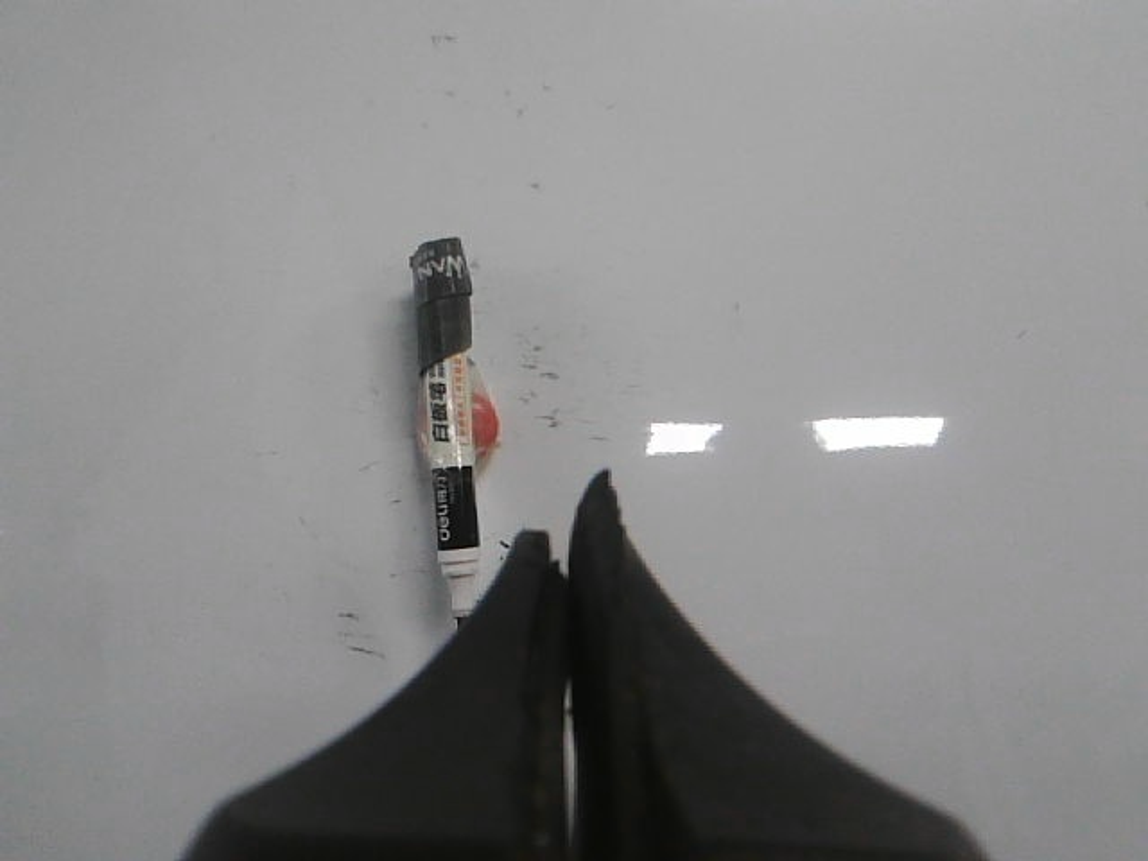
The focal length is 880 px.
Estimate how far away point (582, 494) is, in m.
0.324
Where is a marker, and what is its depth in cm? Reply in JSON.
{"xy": [440, 269], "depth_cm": 30.5}
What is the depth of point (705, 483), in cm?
32.7
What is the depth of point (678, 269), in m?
0.334
